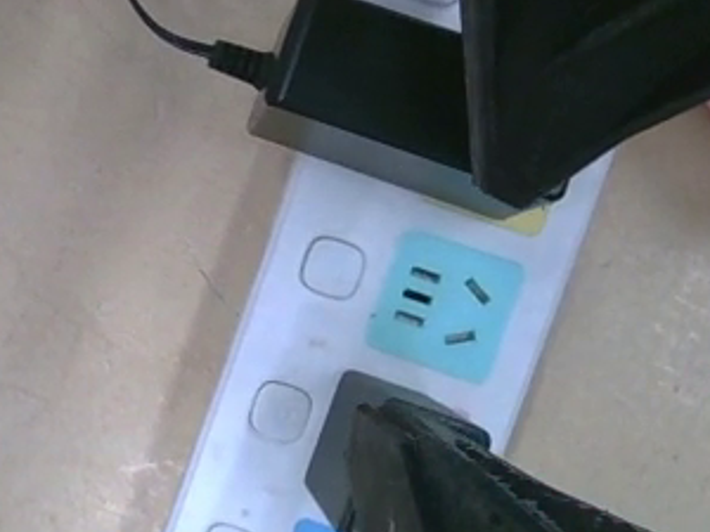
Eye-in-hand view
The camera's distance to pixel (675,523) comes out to 324mm.
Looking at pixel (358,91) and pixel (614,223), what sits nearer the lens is pixel (358,91).
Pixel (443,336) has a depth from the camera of 286mm.
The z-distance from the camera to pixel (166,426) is 308mm.
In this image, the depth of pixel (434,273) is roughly 286mm.
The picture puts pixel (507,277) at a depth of 288mm.
